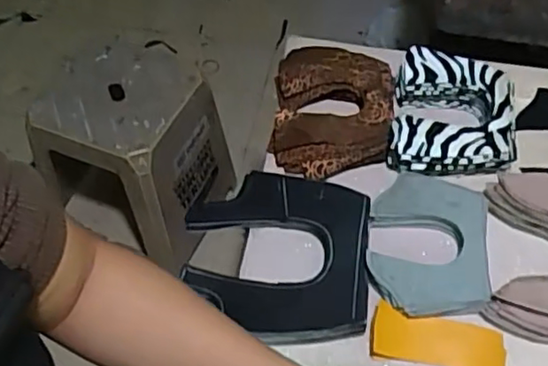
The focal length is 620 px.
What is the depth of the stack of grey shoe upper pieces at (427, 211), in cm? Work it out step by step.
Endpoints: (426, 175), (426, 316)
Physical size ≈ 14.1 cm
Apparent size = 316 − 175 = 141 px
Distance from the camera = focal length × physical size / apparent size = 620 × 14.1 / 141 = 62.0 cm
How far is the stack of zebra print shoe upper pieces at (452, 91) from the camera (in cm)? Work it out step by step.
Endpoints: (436, 49), (436, 175)
Physical size ≈ 14.4 cm
Apparent size = 175 − 49 = 126 px
Distance from the camera = focal length × physical size / apparent size = 620 × 14.4 / 126 = 70.9 cm
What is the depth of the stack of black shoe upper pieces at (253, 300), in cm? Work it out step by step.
Endpoints: (180, 273), (366, 273)
Physical size ≈ 18.6 cm
Apparent size = 366 − 180 = 186 px
Distance from the camera = focal length × physical size / apparent size = 620 × 18.6 / 186 = 62.0 cm
